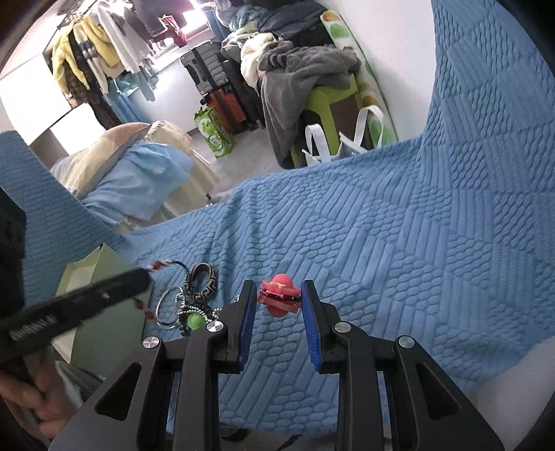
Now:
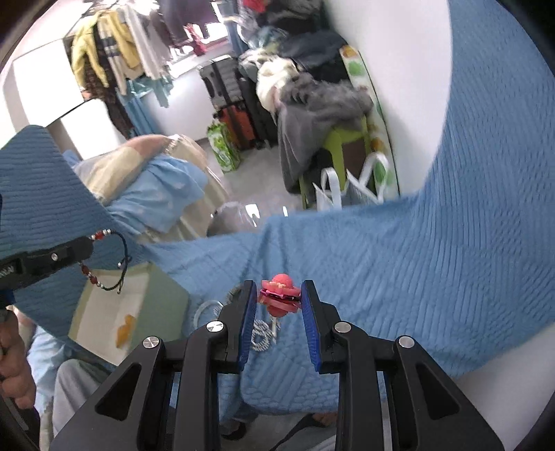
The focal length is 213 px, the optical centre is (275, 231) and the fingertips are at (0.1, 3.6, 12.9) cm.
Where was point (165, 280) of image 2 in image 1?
[125, 265]
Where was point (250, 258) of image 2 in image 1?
[215, 230]
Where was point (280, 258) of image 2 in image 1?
[250, 227]
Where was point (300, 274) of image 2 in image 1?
[274, 243]
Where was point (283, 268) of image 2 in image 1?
[252, 238]
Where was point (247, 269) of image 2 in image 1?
[211, 244]
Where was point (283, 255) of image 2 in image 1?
[254, 222]
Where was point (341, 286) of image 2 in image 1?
[329, 255]
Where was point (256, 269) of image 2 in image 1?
[219, 241]
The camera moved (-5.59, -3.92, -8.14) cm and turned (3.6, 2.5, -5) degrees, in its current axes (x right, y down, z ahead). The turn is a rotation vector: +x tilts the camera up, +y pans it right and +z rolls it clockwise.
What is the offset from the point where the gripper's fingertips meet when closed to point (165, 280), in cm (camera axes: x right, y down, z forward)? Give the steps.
In image 1: (125, 265)
Lens distortion: too large to triangulate
Depth by eye ≈ 31.5 cm
Right of the camera ≈ -18.3 cm
Down from the camera ≈ 8.2 cm
From the fingertips = (right, down, depth) - fingertips = (-18.3, 8.2, 31.5) - (0.1, 3.6, 12.9) = (-18.4, 4.6, 18.6) cm
Would closing now pinch that exact spot? no
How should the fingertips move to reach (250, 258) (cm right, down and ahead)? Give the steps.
In image 1: (215, 230)
Lens distortion: small
With the camera's turn undone = (215, 230) rotated by (-3.6, -2.5, 5) degrees = (205, 238)
Disparity in x = 205 - 250 = -45 px
Pixels from centre = 205 - 275 = -70 px
Depth = (focal length · move right - pixels from centre · move ahead) / disparity = (213 · (-5.59) - (-70) · (-8.14)) / (-45) = (-1190.67 - 569.8) / (-45) = -1760.47 / (-45) = 39.1 cm
Right of the camera = (x - centre x) · depth / focal length = (250 - 275) · 39.1 / 213 = -4.6 cm
Down from the camera = (y - centre y) · depth / focal length = (258 - 231) · 39.1 / 213 = 5.0 cm
From the fingertips = (right, down, depth) - fingertips = (-4.6, 5.0, 39.1) - (0.1, 3.6, 12.9) = (-4.7, 1.4, 26.2) cm
Would closing now pinch that exact spot? no
